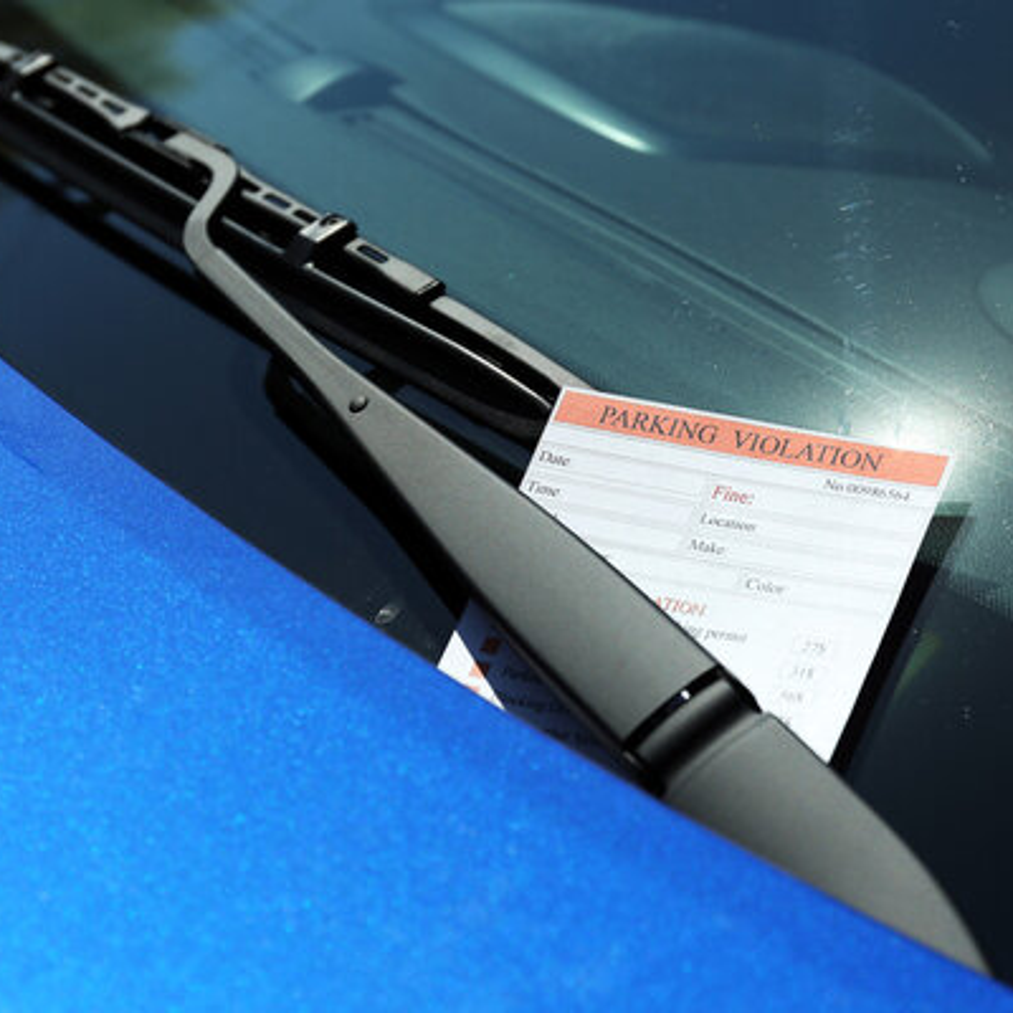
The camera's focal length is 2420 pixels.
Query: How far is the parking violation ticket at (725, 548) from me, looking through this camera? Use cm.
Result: The camera is 62.7 cm from the parking violation ticket at (725, 548).
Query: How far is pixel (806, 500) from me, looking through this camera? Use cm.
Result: The camera is 63.1 cm from pixel (806, 500).
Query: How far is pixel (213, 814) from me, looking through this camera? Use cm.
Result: The camera is 55.7 cm from pixel (213, 814).
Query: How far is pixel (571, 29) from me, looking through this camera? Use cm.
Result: The camera is 84.7 cm from pixel (571, 29).
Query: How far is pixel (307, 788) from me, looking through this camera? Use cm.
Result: The camera is 56.0 cm from pixel (307, 788).
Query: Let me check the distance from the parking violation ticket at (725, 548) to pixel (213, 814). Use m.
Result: Around 0.152 m, point to point.
